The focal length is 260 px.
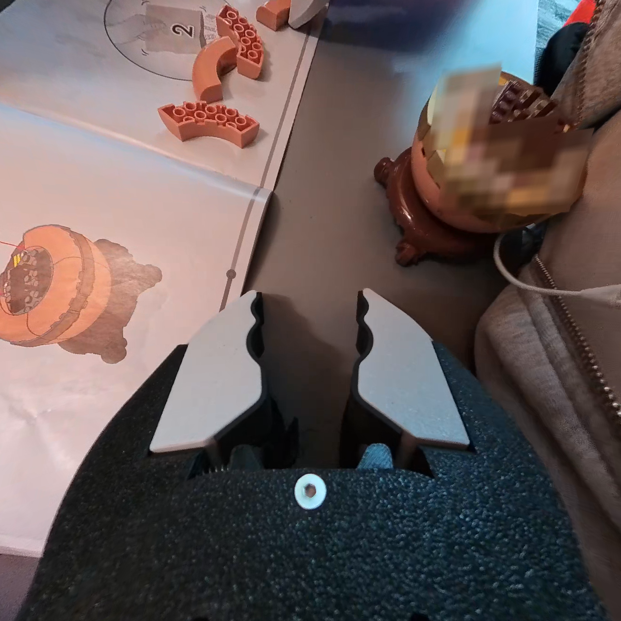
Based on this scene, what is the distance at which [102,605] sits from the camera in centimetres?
3.8

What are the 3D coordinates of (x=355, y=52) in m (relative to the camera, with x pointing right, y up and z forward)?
(0.035, 0.201, 0.203)

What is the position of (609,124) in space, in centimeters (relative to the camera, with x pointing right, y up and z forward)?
(13.6, 8.5, 11.9)

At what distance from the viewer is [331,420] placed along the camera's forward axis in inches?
5.46

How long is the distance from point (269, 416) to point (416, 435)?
0.040m

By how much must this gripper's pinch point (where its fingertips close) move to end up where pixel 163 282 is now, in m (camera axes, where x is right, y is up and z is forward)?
(-0.076, 0.006, -0.010)

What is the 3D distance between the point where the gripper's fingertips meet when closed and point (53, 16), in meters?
0.234

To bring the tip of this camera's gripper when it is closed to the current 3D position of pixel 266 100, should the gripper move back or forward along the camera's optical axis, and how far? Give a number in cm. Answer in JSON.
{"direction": "forward", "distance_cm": 3.3}

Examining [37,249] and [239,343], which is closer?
[239,343]

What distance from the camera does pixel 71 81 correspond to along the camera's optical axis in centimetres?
15.3

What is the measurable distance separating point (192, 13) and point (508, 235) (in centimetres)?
27.2

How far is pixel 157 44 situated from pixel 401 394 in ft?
0.831

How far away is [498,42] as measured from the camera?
0.783 feet

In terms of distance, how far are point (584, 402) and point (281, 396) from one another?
0.127m

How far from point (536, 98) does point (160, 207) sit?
18.7cm

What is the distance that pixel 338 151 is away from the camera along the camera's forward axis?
17.9 centimetres

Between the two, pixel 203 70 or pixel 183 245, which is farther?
pixel 203 70

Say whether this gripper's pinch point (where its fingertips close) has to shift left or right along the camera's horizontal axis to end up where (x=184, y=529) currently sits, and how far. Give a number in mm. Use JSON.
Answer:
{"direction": "left", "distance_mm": 22}

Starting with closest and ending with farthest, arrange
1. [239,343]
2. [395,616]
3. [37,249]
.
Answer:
[395,616]
[239,343]
[37,249]

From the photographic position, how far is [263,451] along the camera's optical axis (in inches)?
5.09

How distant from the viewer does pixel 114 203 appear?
135 millimetres

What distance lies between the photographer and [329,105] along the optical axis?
0.186m

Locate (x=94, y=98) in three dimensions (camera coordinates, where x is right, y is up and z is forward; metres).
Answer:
(-0.127, 0.125, 0.154)

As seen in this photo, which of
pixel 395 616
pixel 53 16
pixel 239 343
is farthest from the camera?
pixel 53 16

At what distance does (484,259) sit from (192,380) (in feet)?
0.642

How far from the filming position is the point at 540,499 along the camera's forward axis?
5.1 cm
